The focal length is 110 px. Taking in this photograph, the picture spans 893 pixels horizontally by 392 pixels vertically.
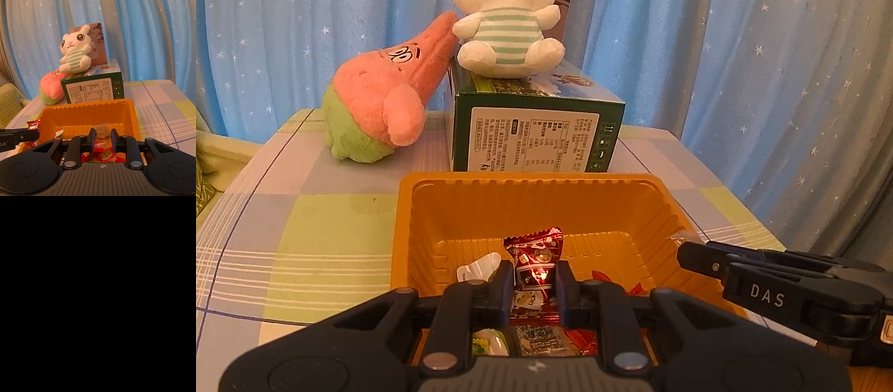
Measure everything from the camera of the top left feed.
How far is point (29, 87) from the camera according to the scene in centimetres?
115.9

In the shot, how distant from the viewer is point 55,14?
59.0 cm

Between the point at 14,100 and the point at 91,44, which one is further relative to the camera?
the point at 14,100

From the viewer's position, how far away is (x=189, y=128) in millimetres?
232

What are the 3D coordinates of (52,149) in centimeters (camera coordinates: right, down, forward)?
(-3.3, 3.6, 7.0)

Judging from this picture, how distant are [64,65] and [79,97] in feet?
0.413

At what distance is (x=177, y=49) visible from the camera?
463mm

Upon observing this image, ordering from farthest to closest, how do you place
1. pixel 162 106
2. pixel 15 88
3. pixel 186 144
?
1. pixel 15 88
2. pixel 162 106
3. pixel 186 144

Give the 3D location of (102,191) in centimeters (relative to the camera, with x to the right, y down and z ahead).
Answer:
(0.2, 4.0, 3.6)

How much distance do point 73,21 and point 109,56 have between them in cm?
34.3

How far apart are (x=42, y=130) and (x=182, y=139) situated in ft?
1.270

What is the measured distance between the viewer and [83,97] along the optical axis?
1.269 ft

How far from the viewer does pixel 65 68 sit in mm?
360

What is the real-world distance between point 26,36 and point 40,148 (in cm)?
116.3

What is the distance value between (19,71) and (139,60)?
1282mm

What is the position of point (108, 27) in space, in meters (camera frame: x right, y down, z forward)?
(0.050, -0.360, 0.496)

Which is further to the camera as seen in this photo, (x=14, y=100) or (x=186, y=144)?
(x=14, y=100)

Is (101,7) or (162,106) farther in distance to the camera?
(101,7)

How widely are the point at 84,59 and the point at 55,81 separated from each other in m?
0.191

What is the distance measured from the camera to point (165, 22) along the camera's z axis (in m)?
0.370

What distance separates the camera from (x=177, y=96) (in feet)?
1.221

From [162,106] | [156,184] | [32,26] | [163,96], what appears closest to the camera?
[156,184]

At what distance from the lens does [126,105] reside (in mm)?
281
